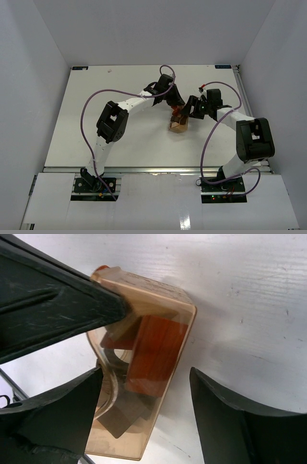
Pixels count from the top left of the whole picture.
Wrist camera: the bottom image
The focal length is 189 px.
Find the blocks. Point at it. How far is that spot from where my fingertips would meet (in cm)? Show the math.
Where the fingertips would meet: pixel (145, 372), depth ≈ 14.9 cm
Blocks: pixel (144, 353), depth ≈ 12.5 cm
Ahead = object depth - fingertip depth = 12.5 - 14.9 = -2.4 cm
Right of the fingertips ≈ 0.0 cm
Down from the fingertips ≈ -1.5 cm
Distance = √(ahead² + right² + down²) = √((-2.4)² + 0.0² + (-1.5)²) = 2.8 cm
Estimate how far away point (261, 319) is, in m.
0.142
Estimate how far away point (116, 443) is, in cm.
16.5
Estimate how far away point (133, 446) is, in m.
0.168
